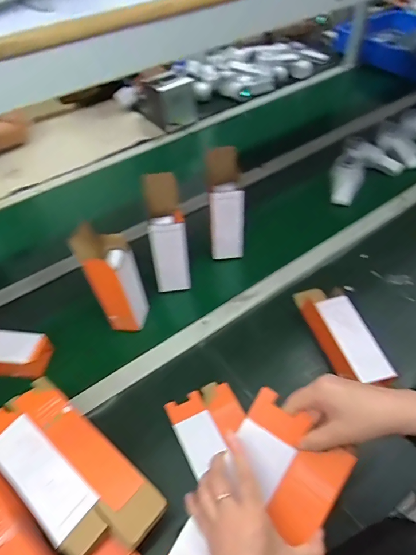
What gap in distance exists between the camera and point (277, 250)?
1071 mm

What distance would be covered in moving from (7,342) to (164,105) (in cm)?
91.0

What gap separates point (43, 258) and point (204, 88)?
1.053m

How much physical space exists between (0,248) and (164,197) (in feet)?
4.084

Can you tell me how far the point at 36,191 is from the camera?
111.8 centimetres

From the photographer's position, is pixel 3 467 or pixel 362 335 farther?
pixel 362 335

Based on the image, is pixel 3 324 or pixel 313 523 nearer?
pixel 313 523

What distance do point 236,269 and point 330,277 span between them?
21.7cm

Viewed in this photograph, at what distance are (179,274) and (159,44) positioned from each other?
142.4cm

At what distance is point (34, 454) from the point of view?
20.39 inches

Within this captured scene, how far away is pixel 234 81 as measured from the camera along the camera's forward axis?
1.477m

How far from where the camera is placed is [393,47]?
1620mm

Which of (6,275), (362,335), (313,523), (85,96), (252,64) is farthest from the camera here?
(6,275)

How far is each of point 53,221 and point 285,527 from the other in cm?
167.7

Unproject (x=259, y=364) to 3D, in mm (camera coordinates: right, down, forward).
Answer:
(105, 176, 755)

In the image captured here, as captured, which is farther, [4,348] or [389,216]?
[389,216]

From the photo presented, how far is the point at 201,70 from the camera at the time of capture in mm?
1540

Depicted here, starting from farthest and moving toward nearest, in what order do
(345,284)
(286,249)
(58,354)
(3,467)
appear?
1. (286,249)
2. (58,354)
3. (345,284)
4. (3,467)

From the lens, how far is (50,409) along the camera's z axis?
0.563m

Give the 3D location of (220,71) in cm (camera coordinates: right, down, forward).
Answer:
(5.4, -85.2, 153.7)

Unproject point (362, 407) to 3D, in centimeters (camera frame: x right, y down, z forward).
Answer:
(15.2, 12.8, 36.5)

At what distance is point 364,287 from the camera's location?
2.662ft

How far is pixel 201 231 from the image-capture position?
84.9cm
